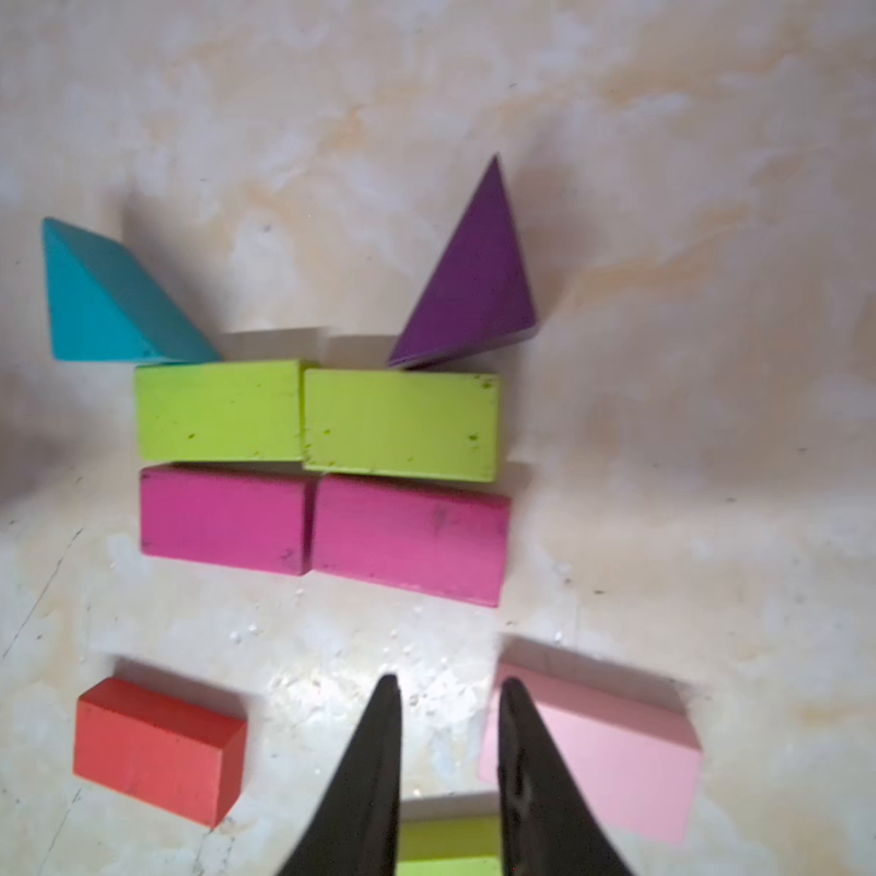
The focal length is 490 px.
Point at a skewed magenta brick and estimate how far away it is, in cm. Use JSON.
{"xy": [226, 518], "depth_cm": 16.1}
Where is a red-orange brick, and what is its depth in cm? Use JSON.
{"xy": [158, 750], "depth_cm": 17.2}
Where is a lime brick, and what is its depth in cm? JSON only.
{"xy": [397, 424], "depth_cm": 14.7}
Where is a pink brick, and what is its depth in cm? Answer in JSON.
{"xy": [631, 750], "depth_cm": 14.0}
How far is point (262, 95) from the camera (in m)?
0.164
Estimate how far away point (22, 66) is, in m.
0.181
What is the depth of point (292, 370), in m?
0.152
